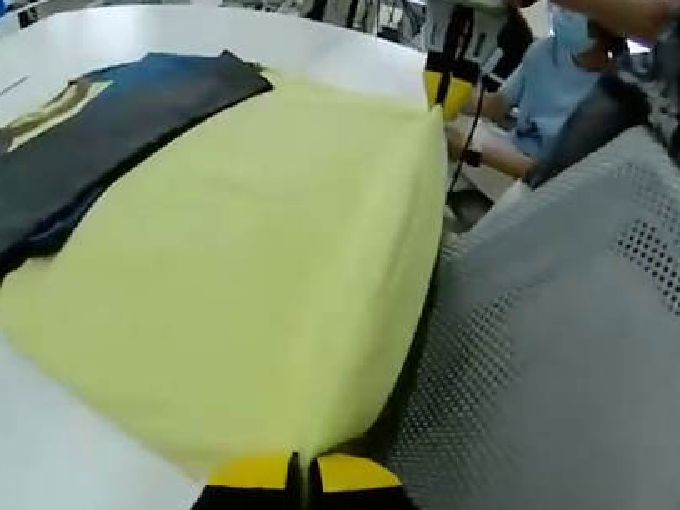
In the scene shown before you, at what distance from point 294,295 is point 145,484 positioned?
110mm

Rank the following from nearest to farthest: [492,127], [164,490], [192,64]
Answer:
[164,490] → [192,64] → [492,127]

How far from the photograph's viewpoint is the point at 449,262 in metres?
0.203

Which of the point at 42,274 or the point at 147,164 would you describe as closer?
the point at 42,274

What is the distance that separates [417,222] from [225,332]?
122mm

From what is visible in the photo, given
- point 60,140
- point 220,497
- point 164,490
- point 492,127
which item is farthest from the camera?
point 492,127

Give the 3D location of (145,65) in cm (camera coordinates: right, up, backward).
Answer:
(-21.5, 23.3, -32.5)

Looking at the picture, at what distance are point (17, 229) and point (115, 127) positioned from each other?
12.4cm

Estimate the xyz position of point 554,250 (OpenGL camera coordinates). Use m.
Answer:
(0.106, 0.006, -0.151)

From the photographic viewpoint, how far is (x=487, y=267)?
181 millimetres

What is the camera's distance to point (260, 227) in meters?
0.195

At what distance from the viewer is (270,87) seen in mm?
328

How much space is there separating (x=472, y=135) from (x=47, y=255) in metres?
0.855

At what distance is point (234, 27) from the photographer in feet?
1.588

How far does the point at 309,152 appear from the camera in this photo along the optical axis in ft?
0.840

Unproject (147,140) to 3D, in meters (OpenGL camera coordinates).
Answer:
(-0.142, 0.092, -0.230)

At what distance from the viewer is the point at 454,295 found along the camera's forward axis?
0.622 feet

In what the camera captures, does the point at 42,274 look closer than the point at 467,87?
Yes

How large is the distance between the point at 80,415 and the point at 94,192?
14.8 centimetres

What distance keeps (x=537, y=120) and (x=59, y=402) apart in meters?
1.045

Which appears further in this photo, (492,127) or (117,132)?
(492,127)

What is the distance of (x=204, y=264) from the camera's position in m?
0.171

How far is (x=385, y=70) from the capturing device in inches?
17.46
